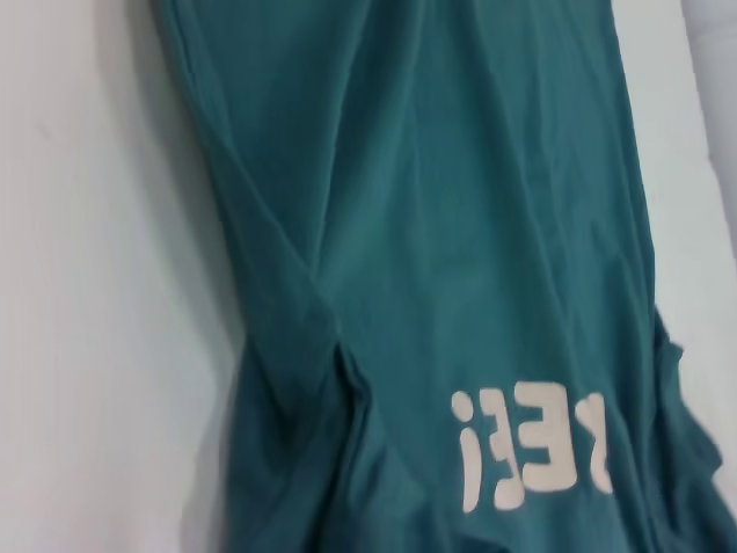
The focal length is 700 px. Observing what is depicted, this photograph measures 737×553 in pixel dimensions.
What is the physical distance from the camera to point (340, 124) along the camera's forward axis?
28.8 cm

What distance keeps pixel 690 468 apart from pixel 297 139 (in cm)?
36.9

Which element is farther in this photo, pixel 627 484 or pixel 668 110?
pixel 668 110

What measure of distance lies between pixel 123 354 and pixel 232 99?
0.321 ft

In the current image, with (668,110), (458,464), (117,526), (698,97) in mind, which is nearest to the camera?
(117,526)

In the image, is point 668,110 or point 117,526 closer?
point 117,526

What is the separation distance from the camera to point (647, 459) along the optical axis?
448 mm

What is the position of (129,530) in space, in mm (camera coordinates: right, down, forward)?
(-63, 67, 187)

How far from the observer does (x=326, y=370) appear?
0.224 metres

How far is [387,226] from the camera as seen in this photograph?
0.982 ft

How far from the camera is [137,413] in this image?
19.6cm

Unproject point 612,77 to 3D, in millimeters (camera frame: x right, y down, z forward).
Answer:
(202, -165, 593)

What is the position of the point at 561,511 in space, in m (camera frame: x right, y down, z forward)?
(0.096, 0.117, 0.353)

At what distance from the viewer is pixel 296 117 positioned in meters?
0.264

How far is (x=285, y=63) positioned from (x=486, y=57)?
160 mm

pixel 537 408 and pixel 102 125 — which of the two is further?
pixel 537 408

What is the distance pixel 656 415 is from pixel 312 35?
0.345 m

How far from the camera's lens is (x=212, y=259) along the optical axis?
22.9cm

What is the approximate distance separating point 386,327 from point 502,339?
0.326ft

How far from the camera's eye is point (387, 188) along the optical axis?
30.2 centimetres

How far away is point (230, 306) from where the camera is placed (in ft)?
0.757

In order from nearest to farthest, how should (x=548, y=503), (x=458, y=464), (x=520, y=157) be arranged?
(x=458, y=464)
(x=548, y=503)
(x=520, y=157)

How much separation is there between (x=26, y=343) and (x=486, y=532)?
209 millimetres
